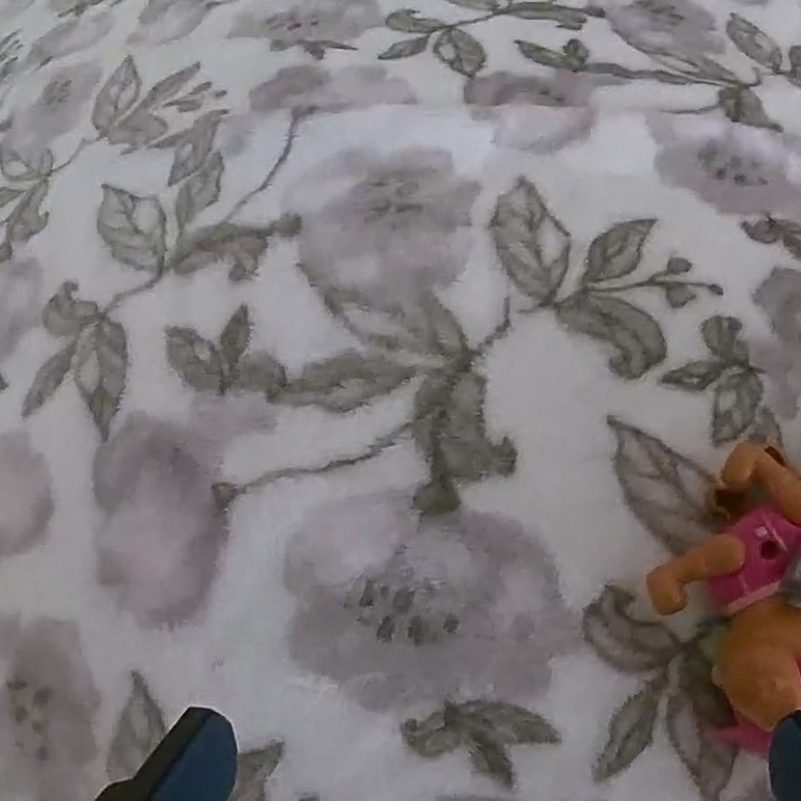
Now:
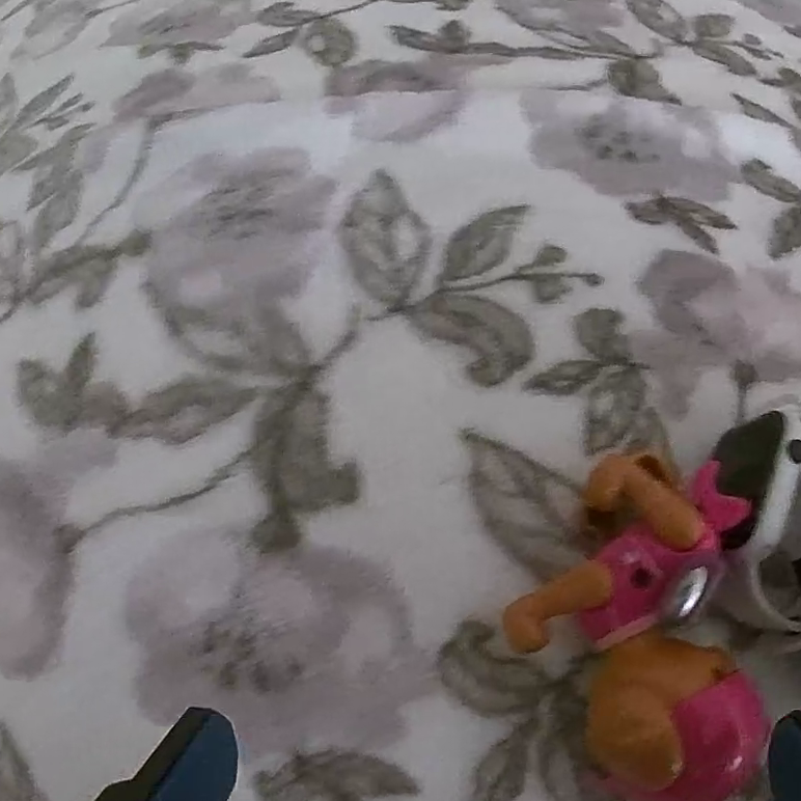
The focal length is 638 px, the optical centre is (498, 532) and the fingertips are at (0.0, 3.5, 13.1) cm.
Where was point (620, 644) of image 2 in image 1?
[747, 608]
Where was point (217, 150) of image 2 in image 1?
[361, 146]
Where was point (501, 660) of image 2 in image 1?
[639, 622]
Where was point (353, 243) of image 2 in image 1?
[501, 241]
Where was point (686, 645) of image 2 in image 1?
out of view
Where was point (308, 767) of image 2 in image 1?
[457, 715]
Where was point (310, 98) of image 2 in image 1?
[448, 103]
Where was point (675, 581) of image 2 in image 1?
[800, 552]
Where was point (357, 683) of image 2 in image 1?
[508, 638]
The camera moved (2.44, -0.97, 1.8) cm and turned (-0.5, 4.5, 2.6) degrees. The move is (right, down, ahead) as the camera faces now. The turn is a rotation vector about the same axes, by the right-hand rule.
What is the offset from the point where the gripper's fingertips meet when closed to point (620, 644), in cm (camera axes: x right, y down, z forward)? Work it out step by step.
Match in image 1: (747, 608)
Lens distortion: too large to triangulate
Estimated depth ~ 13.4 cm
Right of the camera = (x - centre x) * depth / focal length = (620 - 498) * 13.4 / 638 = 2.6 cm
Down from the camera = (y - centre y) * depth / focal length = (644 - 532) * 13.4 / 638 = 2.4 cm
From the fingertips = (right, down, depth) - fingertips = (2.6, 2.4, 13.4) - (0.0, 3.5, 13.1) = (2.6, -1.1, 0.3) cm
Would the fingertips close on that exact spot? maybe
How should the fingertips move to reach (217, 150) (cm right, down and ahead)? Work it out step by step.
Match in image 1: (361, 146)
Lens distortion: too large to triangulate
Estimated depth ~ 17.1 cm
Right of the camera ~ -9.4 cm
Down from the camera ~ -12.8 cm
From the fingertips = (right, down, depth) - fingertips = (-9.4, -12.8, 17.1) - (0.0, 3.5, 13.1) = (-9.4, -16.3, 4.0) cm
Would the fingertips close on that exact spot? no
